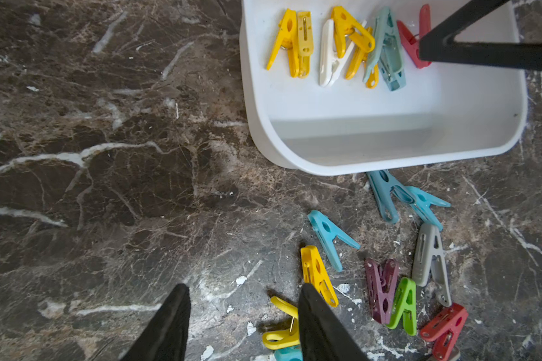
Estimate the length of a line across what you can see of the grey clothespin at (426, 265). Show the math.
Actual span ≈ 3.2 cm
Endpoints: (412, 268), (445, 263)
Span in the image = √((445 - 412)² + (268 - 263)²) = 33 px
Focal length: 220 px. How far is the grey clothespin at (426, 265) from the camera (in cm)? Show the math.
Distance = focal length · actual span / span in the image = 220 · 3.2 / 33 = 21.3 cm
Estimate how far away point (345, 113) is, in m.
0.216
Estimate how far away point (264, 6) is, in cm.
19.5
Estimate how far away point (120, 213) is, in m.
0.168
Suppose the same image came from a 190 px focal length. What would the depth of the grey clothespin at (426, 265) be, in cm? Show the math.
Distance = focal length · actual span / span in the image = 190 · 3.2 / 33 = 18.4 cm
